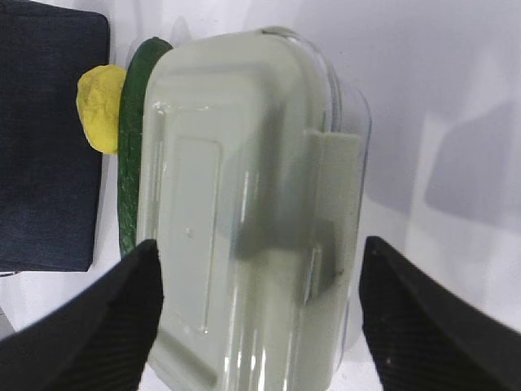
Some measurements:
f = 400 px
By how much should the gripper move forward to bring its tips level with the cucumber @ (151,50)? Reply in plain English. Depth-wise, along the approach, the cucumber lies in front of the fingers by 15.1 cm.
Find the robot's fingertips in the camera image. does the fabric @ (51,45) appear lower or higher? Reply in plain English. The fabric @ (51,45) is higher in the camera image.
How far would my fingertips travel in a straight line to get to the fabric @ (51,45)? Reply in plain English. Measured at the fingertips, my distance to the fabric @ (51,45) is 27.5 cm.
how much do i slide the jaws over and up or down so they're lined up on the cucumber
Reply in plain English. To aim the arm at the cucumber, jog it 6.1 cm to the left and 4.5 cm up.
